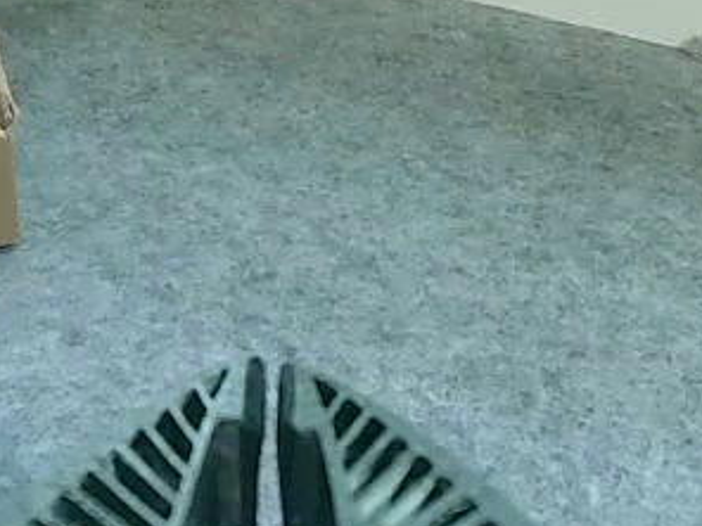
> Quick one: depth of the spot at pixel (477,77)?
approximately 408 millimetres
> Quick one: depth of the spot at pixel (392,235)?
approximately 331 millimetres
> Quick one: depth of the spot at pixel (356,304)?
approximately 306 millimetres
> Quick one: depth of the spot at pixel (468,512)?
approximately 104 millimetres
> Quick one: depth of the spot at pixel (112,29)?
approximately 409 millimetres
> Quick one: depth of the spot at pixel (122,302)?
approximately 297 millimetres
